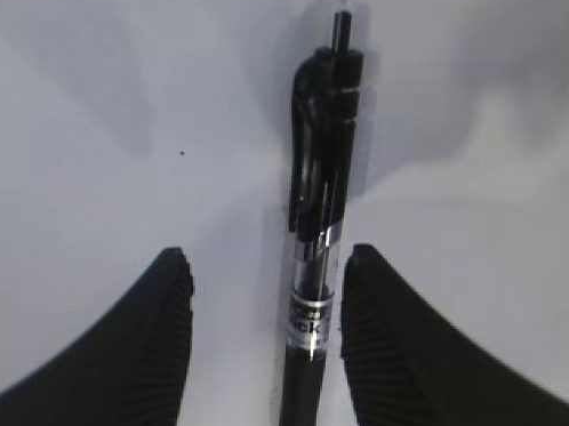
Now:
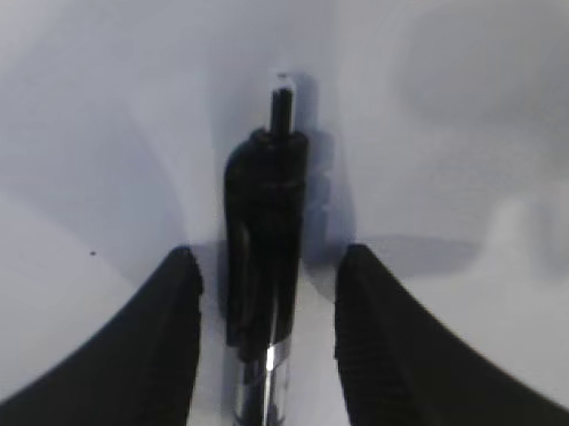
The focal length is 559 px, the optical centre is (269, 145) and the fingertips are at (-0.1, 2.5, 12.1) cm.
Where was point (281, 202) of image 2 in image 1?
[339, 106]
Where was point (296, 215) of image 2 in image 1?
[350, 119]
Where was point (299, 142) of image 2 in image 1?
[356, 56]
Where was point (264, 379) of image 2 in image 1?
[321, 255]
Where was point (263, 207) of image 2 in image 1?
[324, 110]
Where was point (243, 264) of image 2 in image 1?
[304, 160]
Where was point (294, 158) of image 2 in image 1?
[351, 69]
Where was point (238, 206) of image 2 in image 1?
[303, 110]
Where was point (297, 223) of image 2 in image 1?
[351, 127]
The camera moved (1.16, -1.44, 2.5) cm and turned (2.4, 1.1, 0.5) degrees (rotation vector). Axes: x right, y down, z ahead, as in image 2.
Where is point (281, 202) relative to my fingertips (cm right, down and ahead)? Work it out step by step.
Same point in image 1: (339, 106)
Lens distortion: small
Without the rotation = (339, 106) rotated by (-2.4, -1.1, -0.5) degrees = (328, 129)
Shift in y = 129 - 202 = -73 px
Pixels from centre = 129 - 145 = -16 px
Depth = (focal length * move down - pixels from centre * move ahead) / shift = (559 * (-1.44) - (-16) * 2.5) / (-73) = (-804.96 - (-40)) / (-73) = -764.96 / (-73) = 10.5 cm
Right of the camera = (x - centre x) * depth / focal length = (281 - 269) * 10.5 / 559 = 0.2 cm
Down from the camera = (y - centre y) * depth / focal length = (202 - 145) * 10.5 / 559 = 1.1 cm
From the fingertips = (right, down, depth) - fingertips = (0.2, 1.1, 10.5) - (-0.1, 2.5, 12.1) = (0.3, -1.4, -1.6) cm
Between the fingers? no
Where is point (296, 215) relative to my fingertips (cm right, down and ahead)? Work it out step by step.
Same point in image 1: (350, 119)
Lens distortion: small
Without the rotation = (350, 119) rotated by (-2.4, -1.1, -0.5) degrees = (339, 142)
Shift in y = 142 - 215 = -73 px
Pixels from centre = 142 - 145 = -3 px
Depth = (focal length * move down - pixels from centre * move ahead) / shift = (559 * (-1.44) - (-3) * 2.5) / (-73) = (-804.96 - (-7.5)) / (-73) = -797.46 / (-73) = 10.9 cm
Right of the camera = (x - centre x) * depth / focal length = (296 - 269) * 10.9 / 559 = 0.5 cm
Down from the camera = (y - centre y) * depth / focal length = (215 - 145) * 10.9 / 559 = 1.4 cm
From the fingertips = (right, down, depth) - fingertips = (0.5, 1.4, 10.9) - (-0.1, 2.5, 12.1) = (0.6, -1.1, -1.2) cm
Between the fingers? maybe
